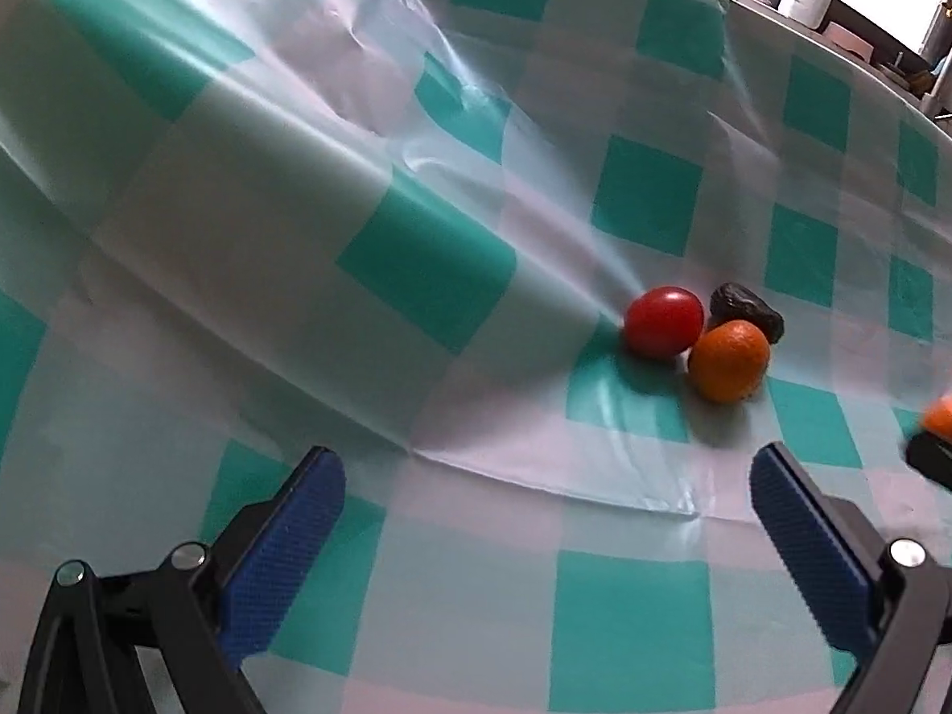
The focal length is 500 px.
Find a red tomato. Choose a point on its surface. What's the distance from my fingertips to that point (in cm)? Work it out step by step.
Where the fingertips would meet: at (549, 442), depth ~ 13.1 cm
Red tomato: at (665, 322), depth ~ 22.2 cm
Ahead = object depth - fingertip depth = 22.2 - 13.1 = 9.1 cm
Right of the fingertips ~ 5.3 cm
Down from the fingertips ~ -3.0 cm
Distance = sqrt(ahead**2 + right**2 + down**2) = sqrt(9.1**2 + 5.3**2 + (-3.0)**2) = 10.9 cm
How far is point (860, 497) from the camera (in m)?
0.202
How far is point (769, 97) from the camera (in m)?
0.279
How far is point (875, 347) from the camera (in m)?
0.283
